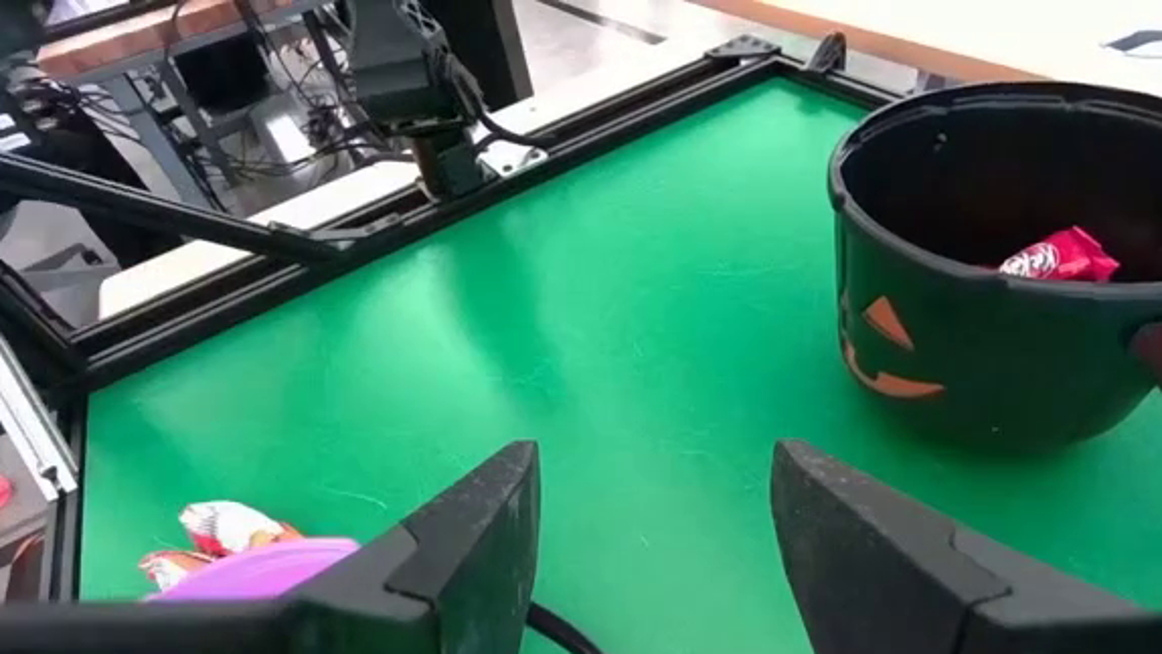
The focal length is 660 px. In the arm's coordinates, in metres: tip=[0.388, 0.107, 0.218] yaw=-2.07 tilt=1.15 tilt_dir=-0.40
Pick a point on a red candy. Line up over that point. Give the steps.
Red candy: pixel (1065, 260)
Where the gripper would land: below the picture
Gap right in the picture ~ 0.211 m
Gap up in the picture ~ 0.227 m
Picture right, in the arm's axes = (cos(yaw), sin(yaw)) = (cos(-2.07), sin(-2.07)) = (-0.479, -0.878)
Picture up, in the arm's axes = (-sin(yaw), cos(yaw)) = (0.878, -0.479)
Move = gap right * picture right + gap up * picture up = 0.211 * (-0.479, -0.878) + 0.227 * (0.878, -0.479) = (0.098, -0.294) m
Target = tip + move = (0.388, 0.107) + (0.098, -0.294) = (0.486, -0.187) m
Distance to move = sqrt(0.098**2 + (-0.294)**2) = 0.310 m
Lined up already (within 0.02 m)? 0.310 >= 0.02, so no
